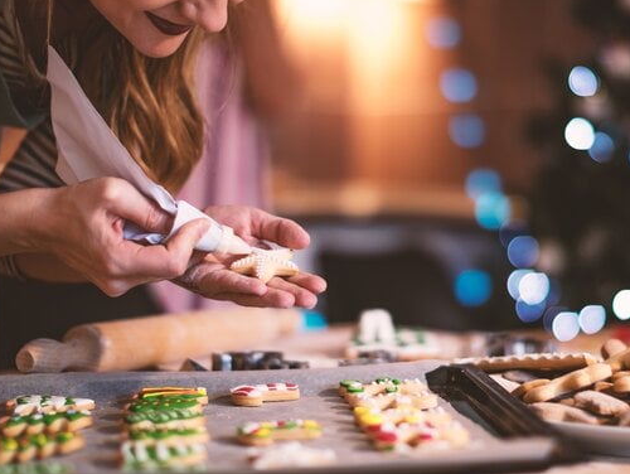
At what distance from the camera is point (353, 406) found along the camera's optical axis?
1072mm

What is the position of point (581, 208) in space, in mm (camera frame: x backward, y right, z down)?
(-4014, 1060, -113)

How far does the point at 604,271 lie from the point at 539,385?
120 inches

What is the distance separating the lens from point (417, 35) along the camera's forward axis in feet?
22.7

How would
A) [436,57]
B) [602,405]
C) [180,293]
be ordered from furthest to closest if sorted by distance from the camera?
[436,57] > [180,293] > [602,405]

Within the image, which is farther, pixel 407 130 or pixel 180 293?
pixel 407 130

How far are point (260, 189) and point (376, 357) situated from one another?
6.45 feet

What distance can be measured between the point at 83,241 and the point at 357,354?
1.96 ft

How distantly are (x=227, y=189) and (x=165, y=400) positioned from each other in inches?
83.5

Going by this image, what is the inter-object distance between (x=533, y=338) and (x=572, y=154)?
261 cm

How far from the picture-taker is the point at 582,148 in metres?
3.96

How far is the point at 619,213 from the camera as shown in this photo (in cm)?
394

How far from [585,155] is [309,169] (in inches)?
136

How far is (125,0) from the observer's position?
3.81ft

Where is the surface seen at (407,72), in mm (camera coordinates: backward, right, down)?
(-6986, 636, -1131)

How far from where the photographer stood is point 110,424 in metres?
1.03

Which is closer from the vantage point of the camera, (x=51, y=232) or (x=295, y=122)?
(x=51, y=232)

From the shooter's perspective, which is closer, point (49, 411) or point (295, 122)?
point (49, 411)

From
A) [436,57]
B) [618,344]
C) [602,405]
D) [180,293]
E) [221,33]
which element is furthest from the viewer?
[436,57]

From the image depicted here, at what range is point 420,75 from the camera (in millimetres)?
6907

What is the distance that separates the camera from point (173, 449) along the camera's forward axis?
2.88 ft

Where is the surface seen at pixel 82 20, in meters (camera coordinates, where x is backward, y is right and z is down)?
(-1.40, -0.32, -0.29)

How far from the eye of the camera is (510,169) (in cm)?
625
